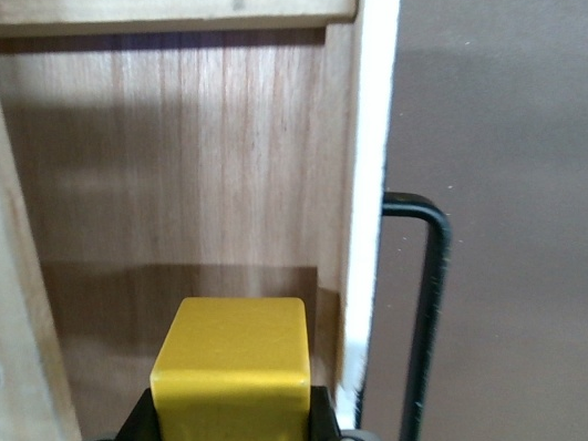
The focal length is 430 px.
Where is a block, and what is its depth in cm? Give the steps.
Location: (231, 388)
Edges: (152, 392), (309, 394)
Size in the image = √((309 − 152)² + (394 − 392)²) = 157 px
Real size ≈ 4.7 cm
Depth = focal length × real size / size in the image = 430 × 4.7 / 157 = 12.9 cm
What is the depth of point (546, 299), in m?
0.341
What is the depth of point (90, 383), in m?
0.224
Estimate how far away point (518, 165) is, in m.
0.305
